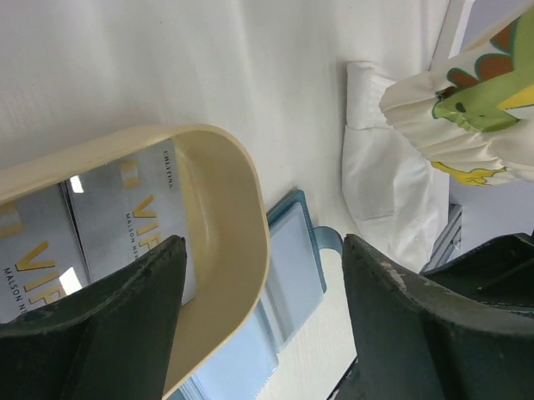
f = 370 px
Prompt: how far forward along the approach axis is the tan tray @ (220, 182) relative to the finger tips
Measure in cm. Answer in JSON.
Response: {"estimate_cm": 4.2}

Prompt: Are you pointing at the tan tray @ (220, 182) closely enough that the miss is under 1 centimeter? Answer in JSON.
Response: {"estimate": false}

